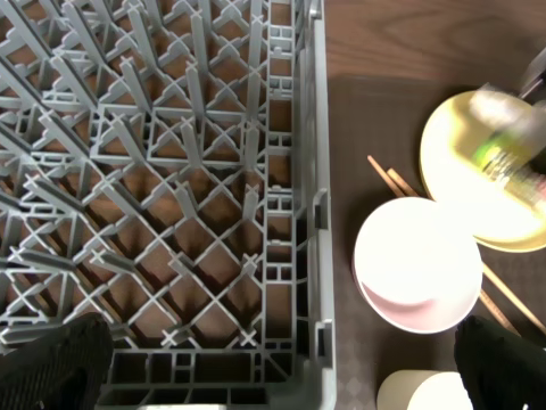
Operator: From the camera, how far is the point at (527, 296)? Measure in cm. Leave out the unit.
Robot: 37.3
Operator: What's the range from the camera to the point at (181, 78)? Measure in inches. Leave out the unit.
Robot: 14.9
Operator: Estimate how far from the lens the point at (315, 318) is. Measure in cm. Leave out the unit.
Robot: 27.2
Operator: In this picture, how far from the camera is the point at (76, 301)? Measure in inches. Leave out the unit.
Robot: 12.7
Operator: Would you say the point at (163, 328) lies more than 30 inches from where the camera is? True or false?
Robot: False
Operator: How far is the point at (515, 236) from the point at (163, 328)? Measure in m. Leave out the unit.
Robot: 0.371
